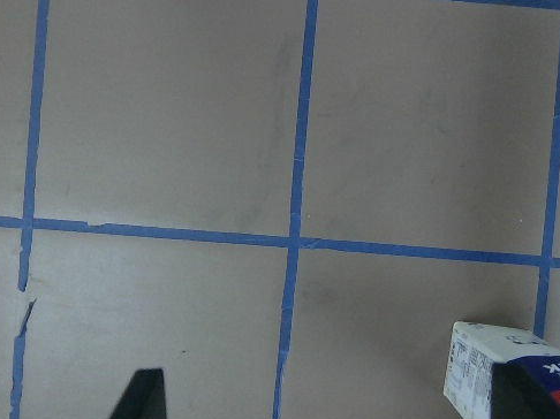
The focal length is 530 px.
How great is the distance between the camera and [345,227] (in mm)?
496

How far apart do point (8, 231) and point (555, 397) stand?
1.522 ft

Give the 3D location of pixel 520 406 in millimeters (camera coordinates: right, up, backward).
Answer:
(58, -47, -129)

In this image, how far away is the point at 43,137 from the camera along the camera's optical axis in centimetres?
48.7

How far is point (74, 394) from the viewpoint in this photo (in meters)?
0.510

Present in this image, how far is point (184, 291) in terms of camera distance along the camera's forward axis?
0.501 metres

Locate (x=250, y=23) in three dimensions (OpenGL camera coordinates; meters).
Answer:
(-0.027, 0.170, -0.478)

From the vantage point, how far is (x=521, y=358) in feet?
1.306

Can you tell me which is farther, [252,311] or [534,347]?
[252,311]

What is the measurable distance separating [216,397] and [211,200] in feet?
0.608

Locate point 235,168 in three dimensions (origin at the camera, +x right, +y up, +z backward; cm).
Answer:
(-4.1, 3.8, -49.1)

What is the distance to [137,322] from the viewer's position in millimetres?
504

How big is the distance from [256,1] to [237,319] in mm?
294

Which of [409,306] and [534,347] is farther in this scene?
[409,306]

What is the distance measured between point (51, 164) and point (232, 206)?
0.557ft

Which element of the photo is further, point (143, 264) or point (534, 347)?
point (143, 264)

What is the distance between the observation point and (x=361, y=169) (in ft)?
1.612

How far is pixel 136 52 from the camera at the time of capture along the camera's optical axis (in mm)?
480

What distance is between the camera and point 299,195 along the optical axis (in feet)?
1.619

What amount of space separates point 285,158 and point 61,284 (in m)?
0.238

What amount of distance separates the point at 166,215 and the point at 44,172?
118mm
